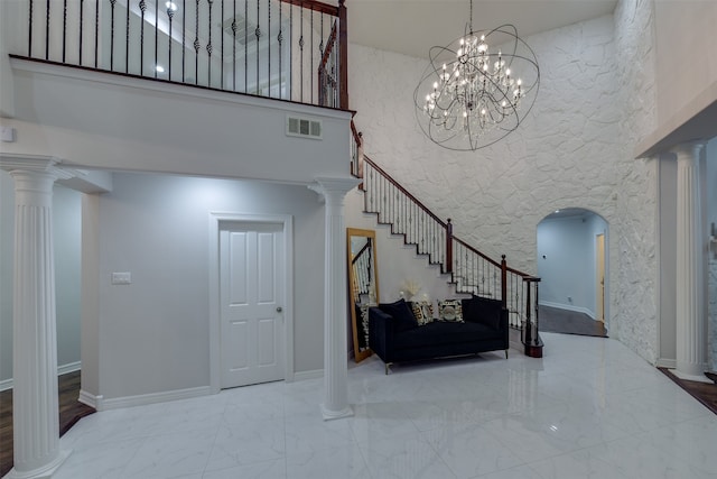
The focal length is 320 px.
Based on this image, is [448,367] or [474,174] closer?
[448,367]

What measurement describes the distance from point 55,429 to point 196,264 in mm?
1716

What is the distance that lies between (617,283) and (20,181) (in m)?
7.96

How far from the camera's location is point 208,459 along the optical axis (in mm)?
2547

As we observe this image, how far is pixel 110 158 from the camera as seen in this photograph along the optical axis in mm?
2457

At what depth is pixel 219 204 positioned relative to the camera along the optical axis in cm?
370

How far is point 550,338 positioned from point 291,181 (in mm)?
5578

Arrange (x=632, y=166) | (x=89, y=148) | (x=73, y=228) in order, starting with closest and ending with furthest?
(x=89, y=148), (x=73, y=228), (x=632, y=166)

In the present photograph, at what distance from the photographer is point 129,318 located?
3387 mm

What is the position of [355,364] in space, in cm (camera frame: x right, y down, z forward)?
(-4, 175, 457)

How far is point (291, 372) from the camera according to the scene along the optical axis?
3.95 meters

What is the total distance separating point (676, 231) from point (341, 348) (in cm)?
464

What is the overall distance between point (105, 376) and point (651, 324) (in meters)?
6.80

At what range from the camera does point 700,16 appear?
326cm

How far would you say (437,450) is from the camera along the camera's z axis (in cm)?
262

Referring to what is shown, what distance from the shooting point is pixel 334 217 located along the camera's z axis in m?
3.11

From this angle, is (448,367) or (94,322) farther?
(448,367)

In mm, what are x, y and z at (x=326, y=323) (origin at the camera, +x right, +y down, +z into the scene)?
(-310, 815, 3148)

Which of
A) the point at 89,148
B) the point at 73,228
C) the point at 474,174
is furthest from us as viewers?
the point at 474,174

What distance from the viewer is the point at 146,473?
7.88ft

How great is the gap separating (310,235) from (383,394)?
2.04 meters

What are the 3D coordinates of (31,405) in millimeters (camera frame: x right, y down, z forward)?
(-2321, 1178, 2307)

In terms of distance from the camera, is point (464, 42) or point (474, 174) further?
point (474, 174)
